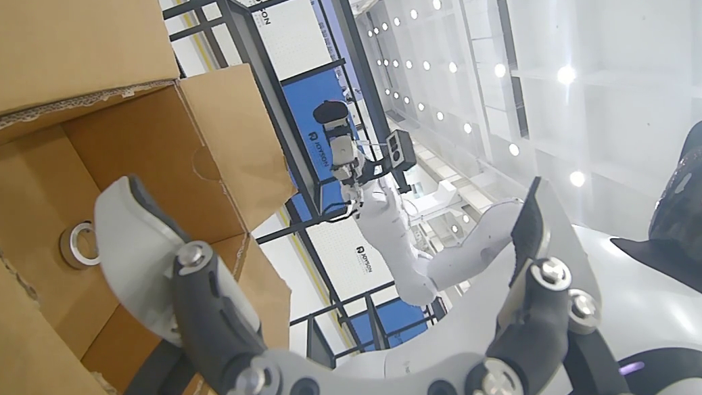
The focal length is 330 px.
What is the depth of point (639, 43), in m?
3.894
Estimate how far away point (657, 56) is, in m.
3.771
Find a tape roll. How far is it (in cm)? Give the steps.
Pixel: (70, 251)
Opposite edges: (74, 226), (82, 268)
Apparent size = √((82 - 74)² + (268 - 226)²) = 43 px
Physical size ≈ 4.6 cm
Depth = focal length · physical size / apparent size = 330 · 4.6 / 43 = 35.3 cm
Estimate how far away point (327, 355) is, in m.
1.779
